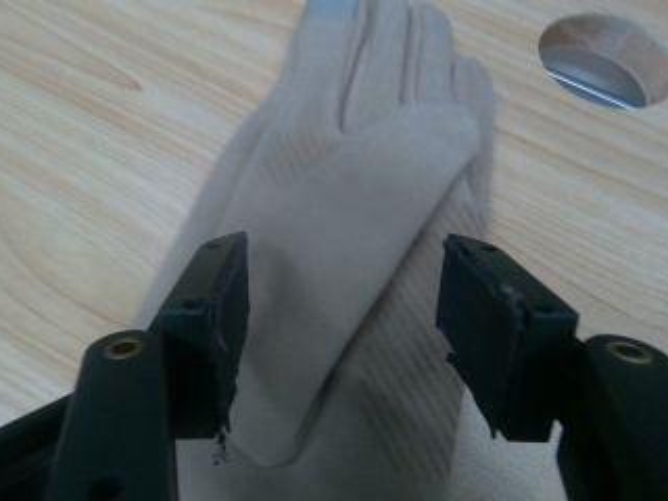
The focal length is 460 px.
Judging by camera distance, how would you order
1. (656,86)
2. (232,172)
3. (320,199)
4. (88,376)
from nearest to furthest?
(88,376)
(320,199)
(232,172)
(656,86)

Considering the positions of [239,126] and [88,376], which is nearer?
[88,376]

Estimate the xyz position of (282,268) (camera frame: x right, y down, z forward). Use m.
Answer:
(-0.012, 0.004, 0.108)

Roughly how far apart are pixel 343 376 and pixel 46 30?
0.176 metres

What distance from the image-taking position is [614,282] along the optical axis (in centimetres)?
13.7

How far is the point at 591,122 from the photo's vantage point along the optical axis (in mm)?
163

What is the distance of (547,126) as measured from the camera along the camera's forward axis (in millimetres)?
161

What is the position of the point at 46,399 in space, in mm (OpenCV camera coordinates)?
(-75, 39, 112)

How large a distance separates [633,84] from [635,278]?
0.306ft

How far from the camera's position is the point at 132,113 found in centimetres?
15.4

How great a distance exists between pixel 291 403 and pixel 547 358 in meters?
0.050

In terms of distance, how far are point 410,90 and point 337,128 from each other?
0.029 meters

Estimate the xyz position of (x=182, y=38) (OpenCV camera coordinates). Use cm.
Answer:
(-5.9, -8.2, 17.0)

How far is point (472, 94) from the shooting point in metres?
0.158

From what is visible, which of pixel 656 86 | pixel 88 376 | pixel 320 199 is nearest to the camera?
pixel 88 376

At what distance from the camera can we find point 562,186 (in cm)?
15.1

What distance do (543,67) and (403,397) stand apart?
139mm

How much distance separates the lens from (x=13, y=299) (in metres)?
0.123

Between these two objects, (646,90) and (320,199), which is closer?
(320,199)

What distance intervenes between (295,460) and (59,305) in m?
0.081

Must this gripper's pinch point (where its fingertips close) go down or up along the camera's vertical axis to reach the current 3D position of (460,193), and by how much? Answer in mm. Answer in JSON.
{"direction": "up", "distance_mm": 22}

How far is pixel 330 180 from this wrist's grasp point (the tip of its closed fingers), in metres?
0.026

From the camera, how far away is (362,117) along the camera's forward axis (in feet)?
0.442

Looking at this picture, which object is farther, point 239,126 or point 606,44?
point 606,44

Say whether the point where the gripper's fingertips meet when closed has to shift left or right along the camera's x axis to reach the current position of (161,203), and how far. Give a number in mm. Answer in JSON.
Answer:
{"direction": "left", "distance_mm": 54}

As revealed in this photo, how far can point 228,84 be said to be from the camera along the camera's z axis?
0.531 ft

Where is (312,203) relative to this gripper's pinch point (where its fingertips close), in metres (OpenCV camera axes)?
(-0.006, -0.019, 0.005)
